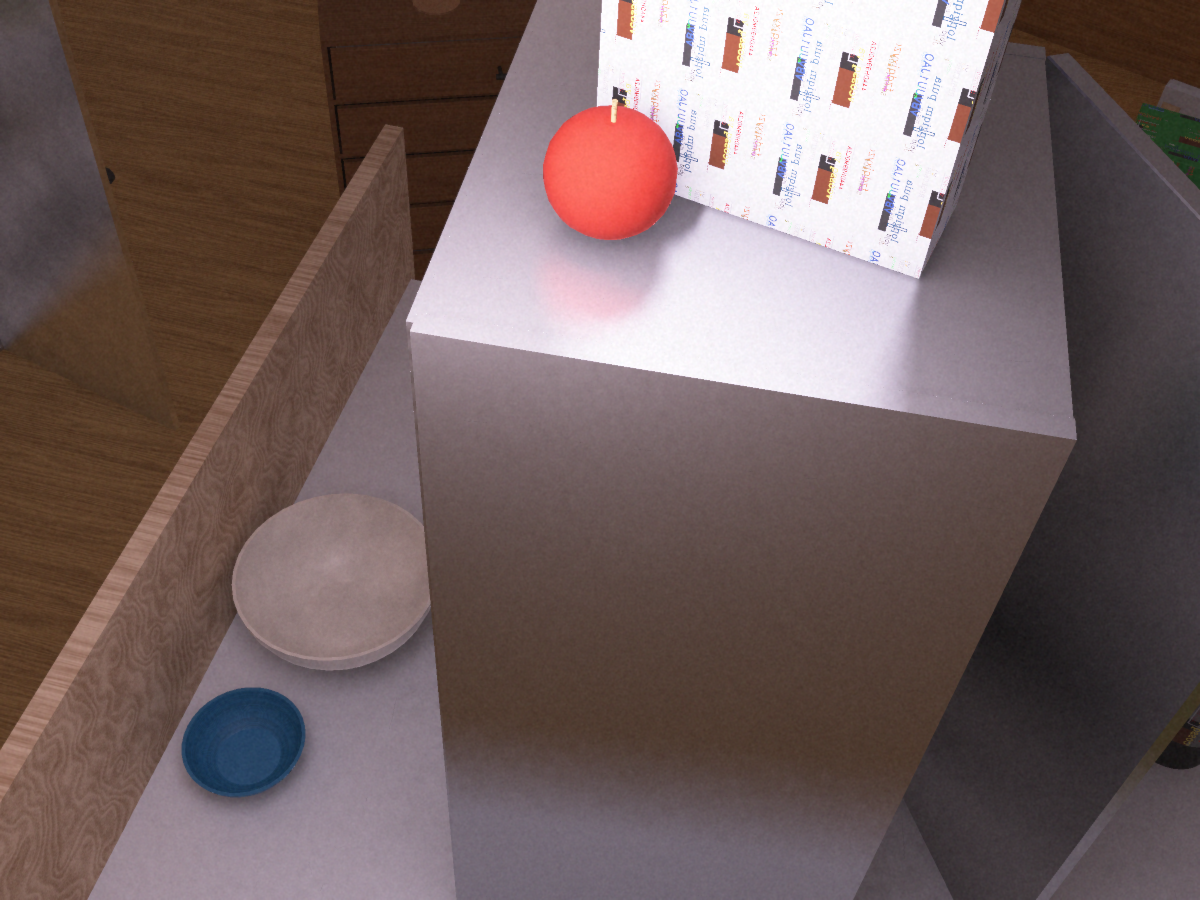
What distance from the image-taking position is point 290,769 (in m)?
1.074

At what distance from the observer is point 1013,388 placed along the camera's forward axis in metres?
0.552

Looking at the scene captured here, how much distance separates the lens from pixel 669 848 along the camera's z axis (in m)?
0.880

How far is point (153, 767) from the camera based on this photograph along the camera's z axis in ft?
3.604

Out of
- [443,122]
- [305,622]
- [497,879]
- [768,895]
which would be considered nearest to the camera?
[768,895]

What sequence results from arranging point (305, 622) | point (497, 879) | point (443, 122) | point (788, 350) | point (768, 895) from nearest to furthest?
1. point (788, 350)
2. point (768, 895)
3. point (497, 879)
4. point (305, 622)
5. point (443, 122)

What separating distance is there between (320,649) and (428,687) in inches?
4.14

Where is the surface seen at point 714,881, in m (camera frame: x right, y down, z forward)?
(0.079, 0.299, 0.906)

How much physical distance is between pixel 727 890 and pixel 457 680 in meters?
0.285

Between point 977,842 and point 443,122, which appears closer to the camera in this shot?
point 977,842

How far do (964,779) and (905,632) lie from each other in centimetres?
40.1

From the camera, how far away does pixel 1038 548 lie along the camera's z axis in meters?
0.832

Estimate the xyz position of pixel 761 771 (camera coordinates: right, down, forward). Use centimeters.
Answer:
(9.6, 19.2, 78.1)

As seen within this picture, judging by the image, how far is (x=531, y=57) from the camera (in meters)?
0.698

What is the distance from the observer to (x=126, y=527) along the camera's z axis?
2394 mm

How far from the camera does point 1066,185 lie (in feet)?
2.396

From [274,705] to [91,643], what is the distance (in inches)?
8.33

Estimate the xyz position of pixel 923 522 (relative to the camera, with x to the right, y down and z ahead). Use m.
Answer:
(0.145, 0.033, 0.588)

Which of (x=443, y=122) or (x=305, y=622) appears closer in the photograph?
(x=305, y=622)

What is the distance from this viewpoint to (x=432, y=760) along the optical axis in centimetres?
112.1

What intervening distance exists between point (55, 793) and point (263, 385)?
0.384 metres

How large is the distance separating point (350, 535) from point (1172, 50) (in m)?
3.046

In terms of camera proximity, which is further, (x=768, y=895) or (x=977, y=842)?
(x=977, y=842)
